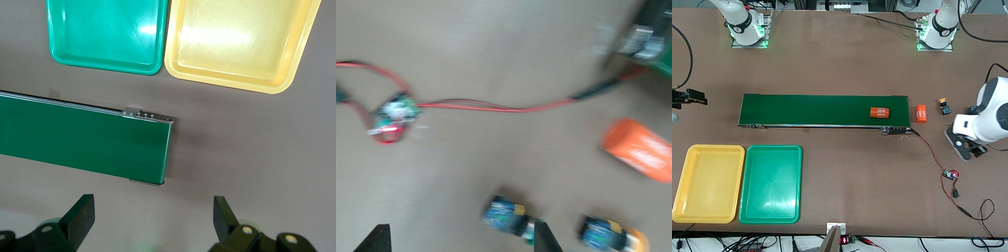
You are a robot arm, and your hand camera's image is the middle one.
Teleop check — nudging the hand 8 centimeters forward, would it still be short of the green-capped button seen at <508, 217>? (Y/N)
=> Y
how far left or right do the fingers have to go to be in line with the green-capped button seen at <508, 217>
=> Right 4.8 centimeters
